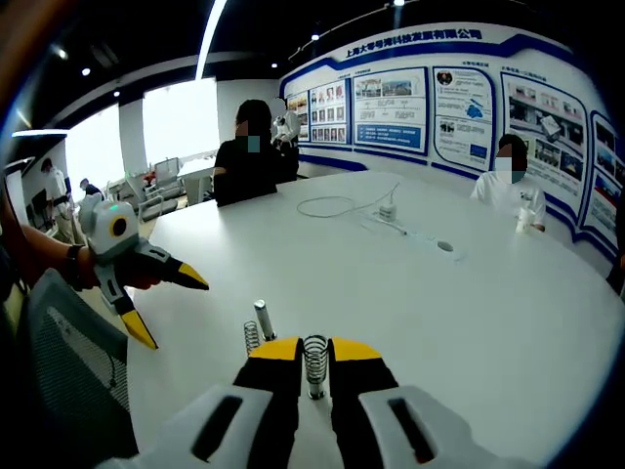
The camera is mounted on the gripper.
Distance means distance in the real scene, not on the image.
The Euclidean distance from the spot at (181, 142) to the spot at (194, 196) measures 2376 mm.
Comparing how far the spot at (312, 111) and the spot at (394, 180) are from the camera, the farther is the spot at (312, 111).
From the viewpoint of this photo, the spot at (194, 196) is 2006 mm away.
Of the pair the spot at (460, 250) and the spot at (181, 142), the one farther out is the spot at (181, 142).
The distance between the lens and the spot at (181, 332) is 210 mm.
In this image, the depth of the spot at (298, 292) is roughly 289 mm.
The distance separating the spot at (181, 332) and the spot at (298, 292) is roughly 180 mm.
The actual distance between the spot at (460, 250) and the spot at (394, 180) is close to 638 mm.
